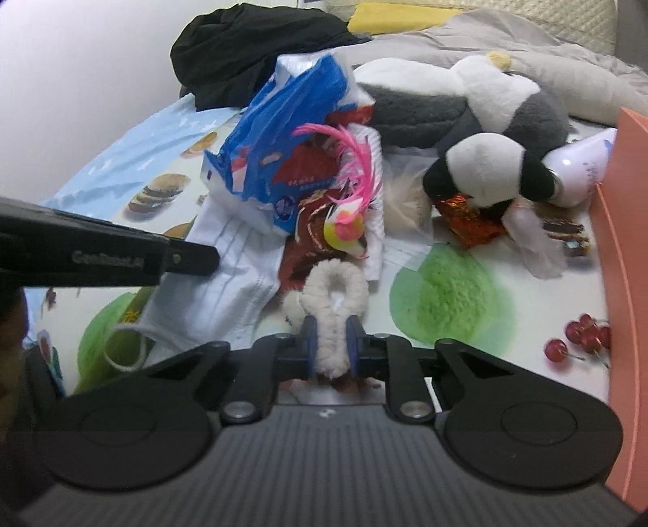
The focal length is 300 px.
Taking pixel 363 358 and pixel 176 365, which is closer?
pixel 176 365

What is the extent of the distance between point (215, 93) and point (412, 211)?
1.851ft

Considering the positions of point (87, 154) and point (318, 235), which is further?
point (87, 154)

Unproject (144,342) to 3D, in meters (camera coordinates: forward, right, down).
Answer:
(0.179, -0.133, 0.066)

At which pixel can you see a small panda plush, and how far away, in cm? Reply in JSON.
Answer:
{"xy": [487, 170], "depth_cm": 17.1}

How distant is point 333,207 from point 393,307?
7.6 cm

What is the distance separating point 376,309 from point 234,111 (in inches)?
20.68

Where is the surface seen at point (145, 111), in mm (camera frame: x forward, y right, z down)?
(1080, -843, -631)

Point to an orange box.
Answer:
[623,252]

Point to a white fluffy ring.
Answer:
(335, 283)

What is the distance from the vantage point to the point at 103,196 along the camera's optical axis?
398 millimetres

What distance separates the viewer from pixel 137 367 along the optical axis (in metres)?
0.170

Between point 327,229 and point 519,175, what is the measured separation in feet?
0.431

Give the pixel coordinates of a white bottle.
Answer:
(583, 166)

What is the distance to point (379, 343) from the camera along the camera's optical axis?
0.099m

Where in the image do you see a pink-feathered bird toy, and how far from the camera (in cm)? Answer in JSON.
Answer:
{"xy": [348, 218], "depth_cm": 18.1}

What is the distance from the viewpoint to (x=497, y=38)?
1.956ft

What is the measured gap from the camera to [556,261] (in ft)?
0.630

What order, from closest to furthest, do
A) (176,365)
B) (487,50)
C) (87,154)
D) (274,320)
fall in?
(176,365)
(274,320)
(487,50)
(87,154)

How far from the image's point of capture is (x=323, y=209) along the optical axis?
0.681ft

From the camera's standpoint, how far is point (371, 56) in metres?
0.505

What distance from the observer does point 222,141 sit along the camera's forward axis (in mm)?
439
